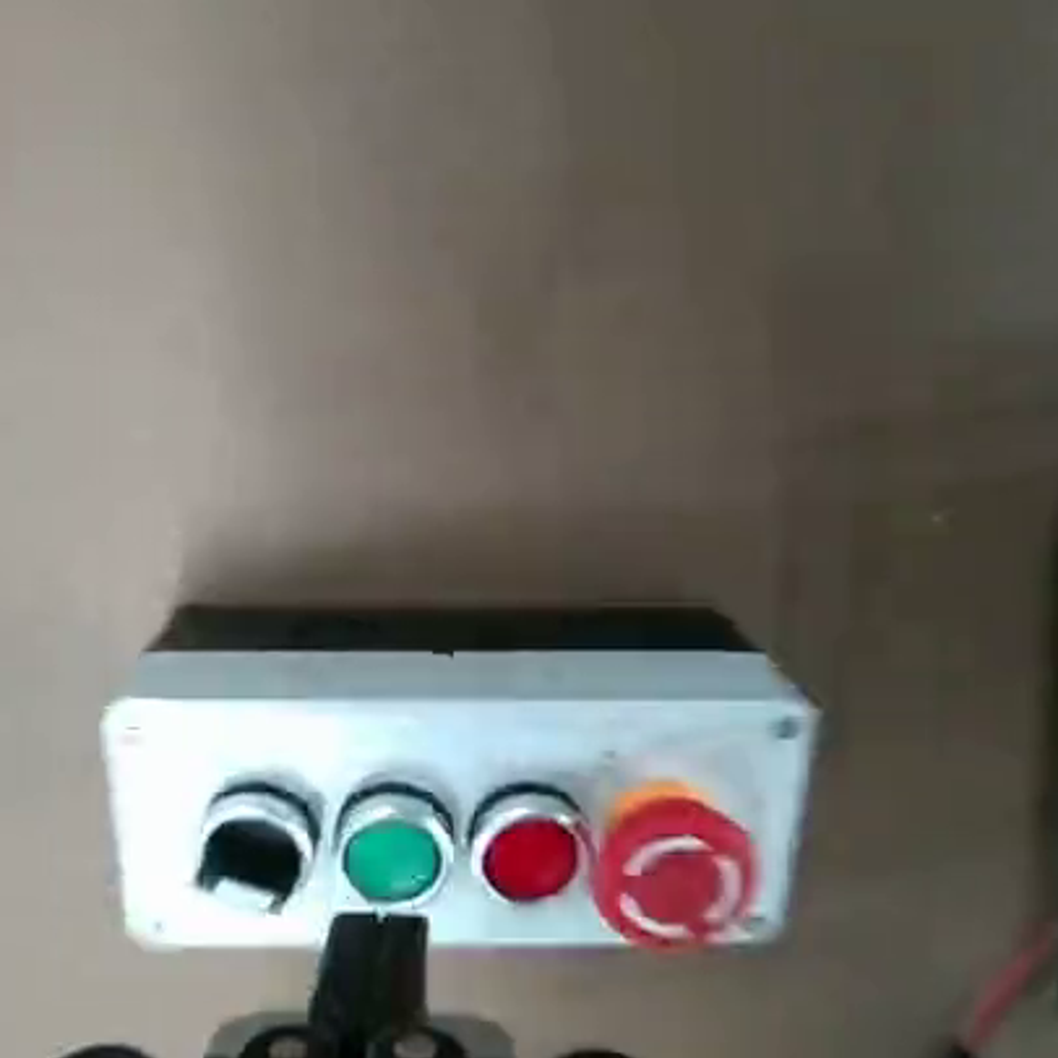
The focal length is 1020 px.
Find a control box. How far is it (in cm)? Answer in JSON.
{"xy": [585, 775], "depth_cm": 24.5}
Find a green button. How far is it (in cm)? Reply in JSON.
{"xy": [394, 858], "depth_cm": 24.1}
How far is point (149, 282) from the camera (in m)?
0.265
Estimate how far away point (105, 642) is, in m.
0.301
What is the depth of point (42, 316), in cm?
26.7
